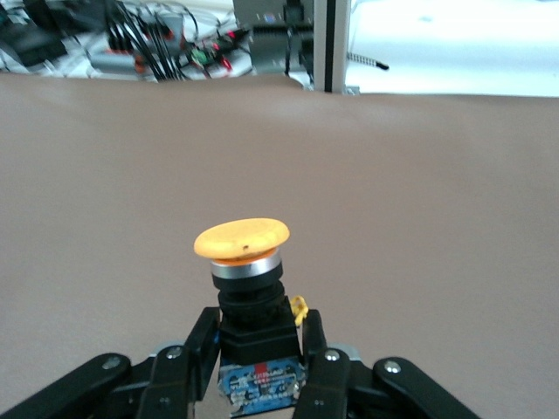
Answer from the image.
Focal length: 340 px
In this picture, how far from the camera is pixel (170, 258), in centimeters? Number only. 29.9
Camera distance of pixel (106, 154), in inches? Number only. 16.2
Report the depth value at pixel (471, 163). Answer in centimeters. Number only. 35.7
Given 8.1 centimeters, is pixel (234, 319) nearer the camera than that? No
